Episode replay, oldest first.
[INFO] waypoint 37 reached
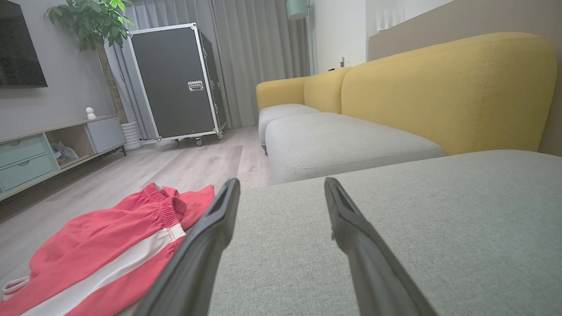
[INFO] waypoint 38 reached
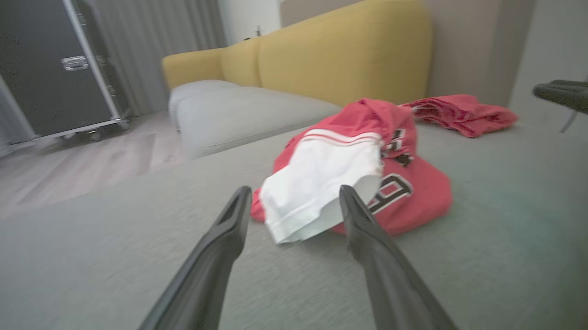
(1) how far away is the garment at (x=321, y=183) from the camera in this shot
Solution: ~19 cm
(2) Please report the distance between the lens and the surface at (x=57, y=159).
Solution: ~181 cm
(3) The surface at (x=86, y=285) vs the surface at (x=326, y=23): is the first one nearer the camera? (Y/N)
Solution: Y
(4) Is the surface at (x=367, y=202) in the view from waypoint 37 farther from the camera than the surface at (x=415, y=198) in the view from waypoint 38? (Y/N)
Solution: Y
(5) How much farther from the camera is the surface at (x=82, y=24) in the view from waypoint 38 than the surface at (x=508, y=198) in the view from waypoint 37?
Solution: 150 cm
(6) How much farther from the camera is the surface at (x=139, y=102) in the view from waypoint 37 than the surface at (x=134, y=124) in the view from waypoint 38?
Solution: 72 cm
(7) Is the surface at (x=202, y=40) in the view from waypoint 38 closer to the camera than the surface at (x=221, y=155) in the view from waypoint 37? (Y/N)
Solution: N
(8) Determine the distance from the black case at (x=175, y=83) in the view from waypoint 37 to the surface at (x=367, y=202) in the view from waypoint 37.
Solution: ~260 cm
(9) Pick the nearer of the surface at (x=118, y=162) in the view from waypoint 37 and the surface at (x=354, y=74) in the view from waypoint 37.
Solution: the surface at (x=354, y=74) in the view from waypoint 37
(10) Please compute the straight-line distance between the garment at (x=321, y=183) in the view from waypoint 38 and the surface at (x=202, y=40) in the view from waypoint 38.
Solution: ~377 cm
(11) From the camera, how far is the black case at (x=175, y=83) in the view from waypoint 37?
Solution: ~237 cm
